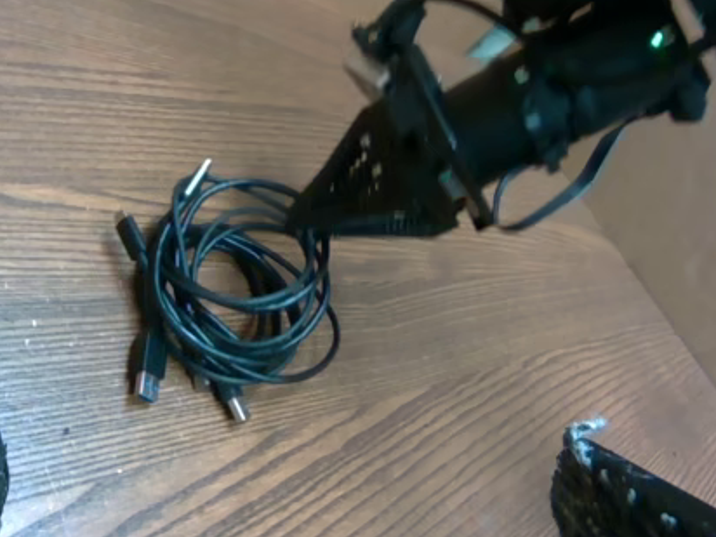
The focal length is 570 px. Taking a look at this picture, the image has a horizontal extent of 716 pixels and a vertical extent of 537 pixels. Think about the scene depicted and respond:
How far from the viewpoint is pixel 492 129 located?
0.282m

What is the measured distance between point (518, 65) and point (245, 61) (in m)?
0.309

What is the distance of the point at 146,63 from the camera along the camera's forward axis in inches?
16.31

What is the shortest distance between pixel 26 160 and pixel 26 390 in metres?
0.136

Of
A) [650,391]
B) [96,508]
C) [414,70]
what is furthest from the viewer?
[650,391]

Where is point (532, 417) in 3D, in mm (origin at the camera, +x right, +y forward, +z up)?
(146, 503, -127)

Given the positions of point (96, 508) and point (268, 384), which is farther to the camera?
point (268, 384)

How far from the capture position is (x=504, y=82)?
0.281 metres

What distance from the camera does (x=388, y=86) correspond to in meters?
0.318

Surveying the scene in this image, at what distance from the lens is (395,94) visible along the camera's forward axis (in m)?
0.285

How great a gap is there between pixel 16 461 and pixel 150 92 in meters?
0.279

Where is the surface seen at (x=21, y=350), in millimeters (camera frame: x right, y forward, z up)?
(-154, 241, -38)

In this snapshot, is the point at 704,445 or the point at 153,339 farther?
the point at 704,445

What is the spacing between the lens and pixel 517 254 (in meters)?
0.674

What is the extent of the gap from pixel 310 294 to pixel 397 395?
10.9 centimetres

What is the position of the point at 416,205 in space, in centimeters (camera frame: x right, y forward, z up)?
(2.9, 29.8, 3.2)

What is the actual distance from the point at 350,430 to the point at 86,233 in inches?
7.73

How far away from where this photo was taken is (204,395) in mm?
295

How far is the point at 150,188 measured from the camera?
0.348 metres

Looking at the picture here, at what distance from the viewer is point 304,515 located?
0.981 ft

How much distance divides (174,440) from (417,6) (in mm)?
274

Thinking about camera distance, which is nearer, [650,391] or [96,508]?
[96,508]

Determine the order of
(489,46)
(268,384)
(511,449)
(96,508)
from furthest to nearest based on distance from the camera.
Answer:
(489,46) → (511,449) → (268,384) → (96,508)
